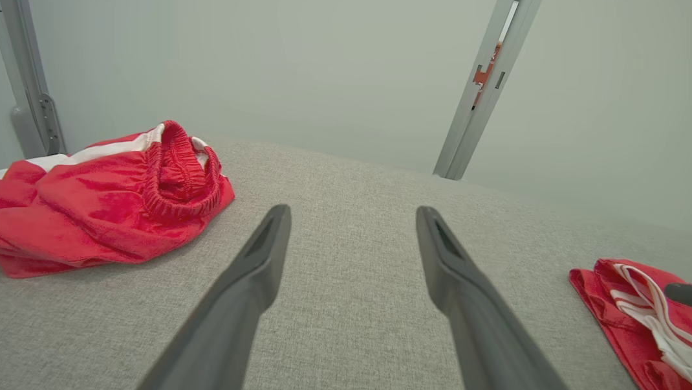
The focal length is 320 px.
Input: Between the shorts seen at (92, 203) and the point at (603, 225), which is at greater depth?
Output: point at (603, 225)
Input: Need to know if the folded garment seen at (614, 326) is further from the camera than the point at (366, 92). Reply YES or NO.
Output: NO
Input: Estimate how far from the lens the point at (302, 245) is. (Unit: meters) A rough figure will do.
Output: 0.27
